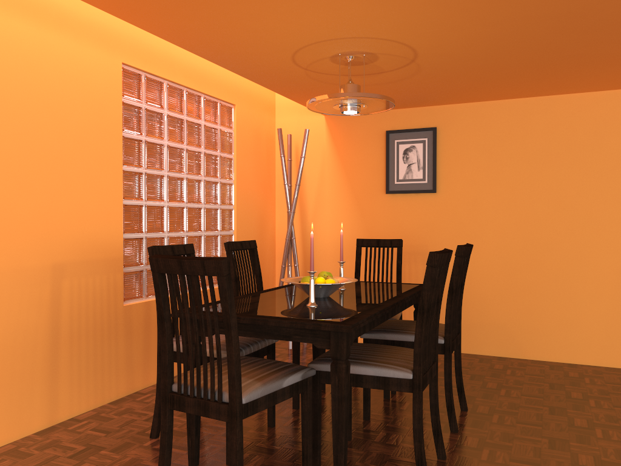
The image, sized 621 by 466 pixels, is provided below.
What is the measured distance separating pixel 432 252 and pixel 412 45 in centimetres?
116

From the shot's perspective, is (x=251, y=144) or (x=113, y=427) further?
(x=251, y=144)

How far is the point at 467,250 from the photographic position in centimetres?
235

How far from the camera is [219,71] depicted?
3544 mm

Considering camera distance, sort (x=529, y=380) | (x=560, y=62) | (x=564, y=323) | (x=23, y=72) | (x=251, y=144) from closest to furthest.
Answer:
(x=23, y=72)
(x=560, y=62)
(x=529, y=380)
(x=564, y=323)
(x=251, y=144)

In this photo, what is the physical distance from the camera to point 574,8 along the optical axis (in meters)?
2.06

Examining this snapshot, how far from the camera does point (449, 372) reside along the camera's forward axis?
7.58 feet

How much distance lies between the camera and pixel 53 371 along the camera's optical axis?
7.80 feet

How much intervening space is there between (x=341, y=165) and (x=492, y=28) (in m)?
1.90

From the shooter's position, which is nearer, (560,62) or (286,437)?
(286,437)

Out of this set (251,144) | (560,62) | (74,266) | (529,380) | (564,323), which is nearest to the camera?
(74,266)

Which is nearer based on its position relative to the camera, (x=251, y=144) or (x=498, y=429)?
(x=498, y=429)

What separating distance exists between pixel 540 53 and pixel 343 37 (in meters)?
0.99

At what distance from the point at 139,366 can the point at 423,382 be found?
66.3 inches

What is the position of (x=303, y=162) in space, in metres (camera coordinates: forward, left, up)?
(3.84, 0.05, 0.50)

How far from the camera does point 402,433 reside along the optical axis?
229cm

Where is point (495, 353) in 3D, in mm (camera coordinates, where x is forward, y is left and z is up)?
(3619, -1247, -810)

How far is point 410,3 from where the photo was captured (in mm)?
2011

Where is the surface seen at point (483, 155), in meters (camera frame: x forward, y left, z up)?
(3.63, -1.17, 0.52)

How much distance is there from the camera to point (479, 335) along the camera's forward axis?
3659mm

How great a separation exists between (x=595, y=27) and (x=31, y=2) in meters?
2.37

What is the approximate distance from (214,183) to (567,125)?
230 centimetres

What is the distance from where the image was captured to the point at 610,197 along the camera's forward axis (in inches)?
131
